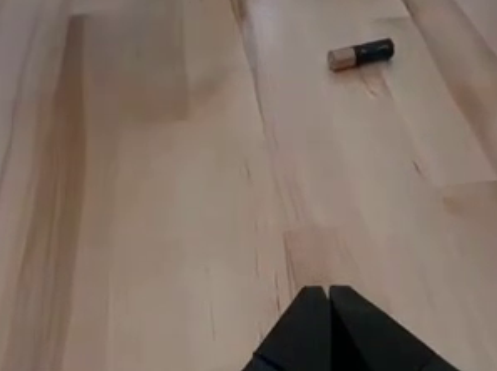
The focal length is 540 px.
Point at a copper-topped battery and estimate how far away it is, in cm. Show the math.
Pixel: (363, 54)
Opposite edges: (327, 62), (394, 47)
Apparent size = sqrt((394 - 327)^2 + (62 - 47)^2) = 69 px
Real size ≈ 5.2 cm
Distance from the camera = focal length * real size / apparent size = 540 * 5.2 / 69 = 40.7 cm
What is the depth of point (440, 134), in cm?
34.8
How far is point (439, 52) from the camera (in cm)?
40.8
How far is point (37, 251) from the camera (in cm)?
28.7
